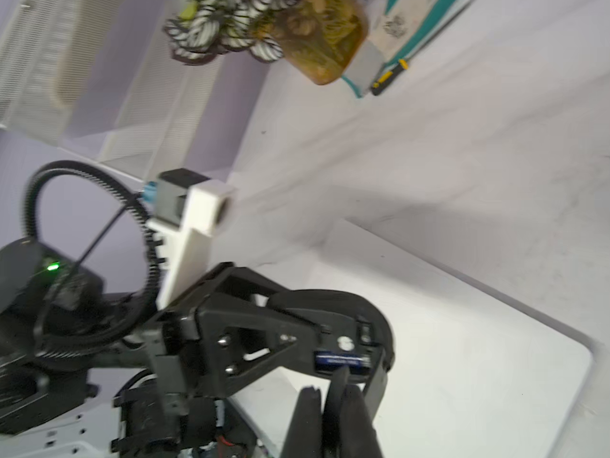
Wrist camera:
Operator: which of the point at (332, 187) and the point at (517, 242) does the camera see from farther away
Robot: point at (332, 187)
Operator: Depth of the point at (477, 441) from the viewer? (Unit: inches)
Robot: 10.9
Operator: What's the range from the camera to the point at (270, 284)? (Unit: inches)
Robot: 10.3
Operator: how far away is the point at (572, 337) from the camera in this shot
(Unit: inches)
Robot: 10.1
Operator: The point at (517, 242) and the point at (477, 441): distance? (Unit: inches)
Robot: 6.8
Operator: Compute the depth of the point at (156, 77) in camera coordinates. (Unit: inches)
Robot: 24.2
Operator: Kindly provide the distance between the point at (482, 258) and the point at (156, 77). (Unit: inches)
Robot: 24.3
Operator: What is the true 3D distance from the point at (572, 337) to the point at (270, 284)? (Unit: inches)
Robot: 10.0
